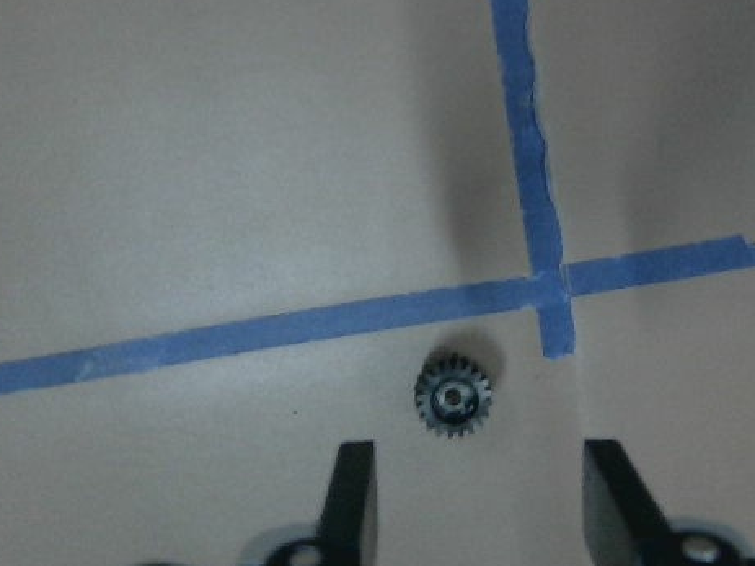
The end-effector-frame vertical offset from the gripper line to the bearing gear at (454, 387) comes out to 0.001 metres up.
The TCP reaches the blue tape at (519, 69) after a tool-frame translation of 0.014 metres right, 0.092 metres up and 0.053 metres forward.
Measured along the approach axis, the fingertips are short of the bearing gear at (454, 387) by 0.061 metres.
